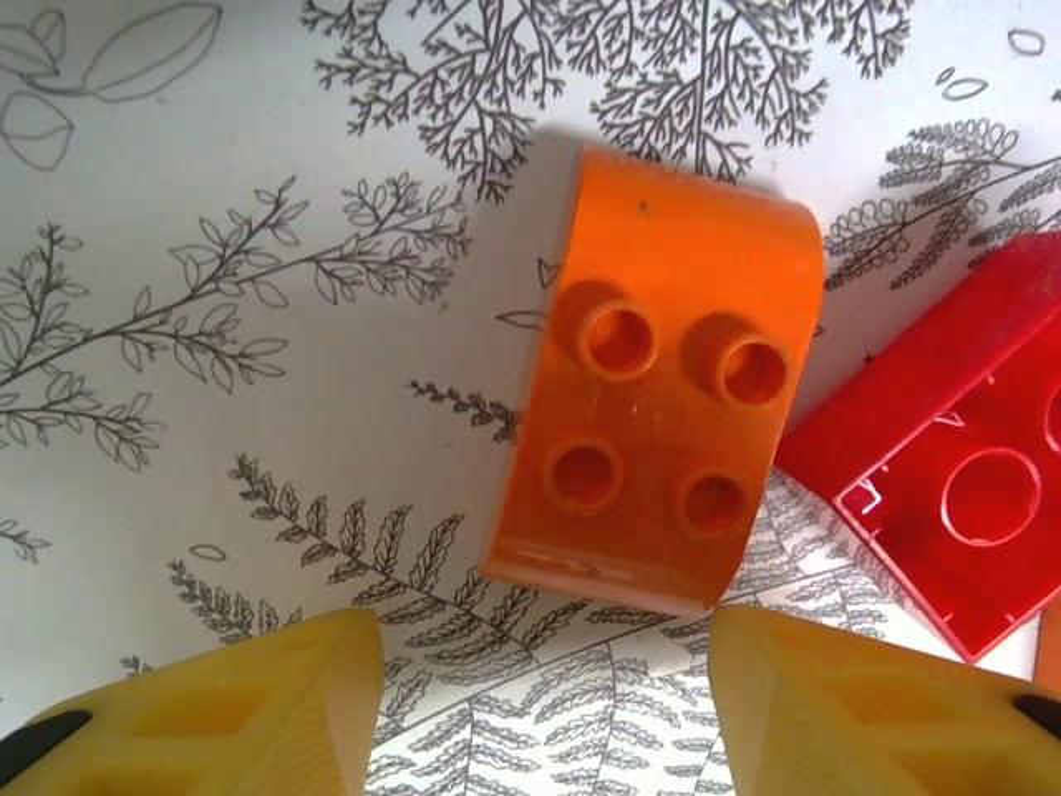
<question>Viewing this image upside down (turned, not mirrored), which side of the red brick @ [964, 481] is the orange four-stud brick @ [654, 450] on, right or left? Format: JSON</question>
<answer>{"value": "right"}</answer>
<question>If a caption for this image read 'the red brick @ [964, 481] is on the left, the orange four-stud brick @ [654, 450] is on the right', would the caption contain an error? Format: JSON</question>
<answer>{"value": "yes"}</answer>
